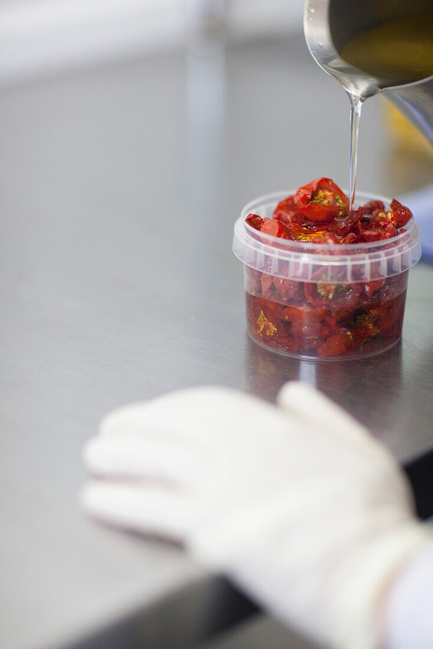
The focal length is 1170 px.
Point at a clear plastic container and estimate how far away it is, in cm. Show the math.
Position in the image: (324, 289)
Edge pixels: (244, 276), (404, 302)
Span in the image = √((404 - 244)² + (302 - 276)²) = 162 px
True span ≈ 9.3 cm
Depth = focal length · true span / span in the image = 1170 · 9.3 / 162 = 67.2 cm
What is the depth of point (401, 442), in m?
0.607
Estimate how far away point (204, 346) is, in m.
0.699
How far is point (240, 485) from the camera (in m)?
0.548
